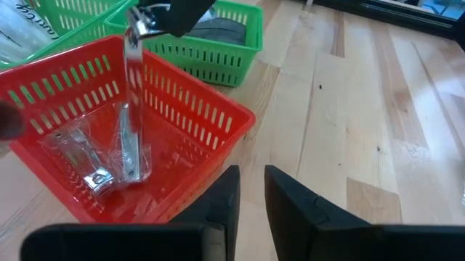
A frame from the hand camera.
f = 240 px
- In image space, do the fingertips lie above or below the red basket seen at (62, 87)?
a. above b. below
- b
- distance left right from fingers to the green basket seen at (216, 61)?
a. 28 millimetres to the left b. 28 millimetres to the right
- a
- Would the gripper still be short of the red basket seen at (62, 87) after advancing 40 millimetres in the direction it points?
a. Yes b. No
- a
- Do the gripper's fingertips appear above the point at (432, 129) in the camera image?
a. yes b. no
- b
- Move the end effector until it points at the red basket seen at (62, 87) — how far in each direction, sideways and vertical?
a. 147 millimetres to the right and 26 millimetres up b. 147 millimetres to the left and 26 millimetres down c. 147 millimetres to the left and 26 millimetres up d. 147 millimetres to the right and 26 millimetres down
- c
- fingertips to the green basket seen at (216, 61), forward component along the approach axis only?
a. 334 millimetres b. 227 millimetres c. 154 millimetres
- c
